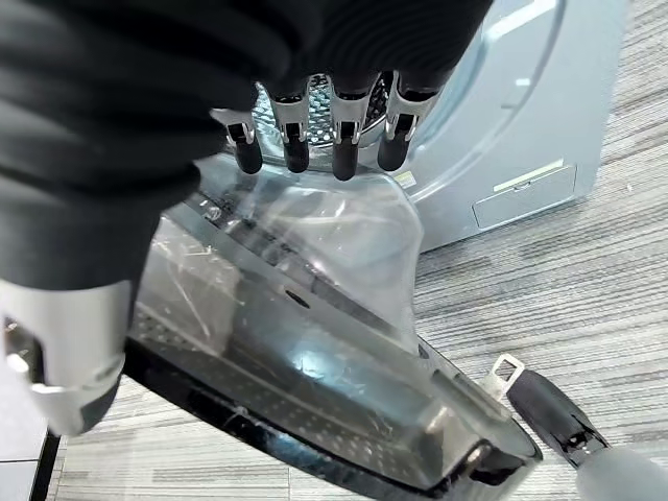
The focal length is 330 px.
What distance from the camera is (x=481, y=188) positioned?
490mm

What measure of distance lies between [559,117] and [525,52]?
0.110 m

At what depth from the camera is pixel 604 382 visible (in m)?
0.460

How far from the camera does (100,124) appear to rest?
0.161 ft

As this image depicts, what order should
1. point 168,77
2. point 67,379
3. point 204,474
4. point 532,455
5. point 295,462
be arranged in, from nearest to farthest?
point 168,77 → point 67,379 → point 295,462 → point 532,455 → point 204,474

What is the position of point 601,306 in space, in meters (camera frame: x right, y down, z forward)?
(0.425, 0.061, 0.492)

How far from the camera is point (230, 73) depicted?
0.187ft

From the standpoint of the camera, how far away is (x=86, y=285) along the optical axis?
65 mm

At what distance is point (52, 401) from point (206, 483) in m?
0.848

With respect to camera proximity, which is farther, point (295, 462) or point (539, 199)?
point (539, 199)

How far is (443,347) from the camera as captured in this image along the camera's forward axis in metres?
0.585

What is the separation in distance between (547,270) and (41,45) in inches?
25.67

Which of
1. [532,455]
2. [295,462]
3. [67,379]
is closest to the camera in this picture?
[67,379]

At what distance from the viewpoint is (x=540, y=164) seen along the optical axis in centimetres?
45.8

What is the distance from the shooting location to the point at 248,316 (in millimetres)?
135

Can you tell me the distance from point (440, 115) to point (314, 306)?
0.333 meters

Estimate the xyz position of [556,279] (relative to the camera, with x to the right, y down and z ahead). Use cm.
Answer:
(38.7, 2.2, 53.3)

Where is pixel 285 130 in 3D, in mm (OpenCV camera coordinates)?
(-14, -58, 142)

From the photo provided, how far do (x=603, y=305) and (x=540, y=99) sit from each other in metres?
0.326

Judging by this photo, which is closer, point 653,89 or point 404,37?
point 404,37

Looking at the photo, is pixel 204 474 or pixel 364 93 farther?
pixel 204 474

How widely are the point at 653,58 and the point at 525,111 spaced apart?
44.4 cm

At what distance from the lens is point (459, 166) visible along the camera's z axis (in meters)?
0.452
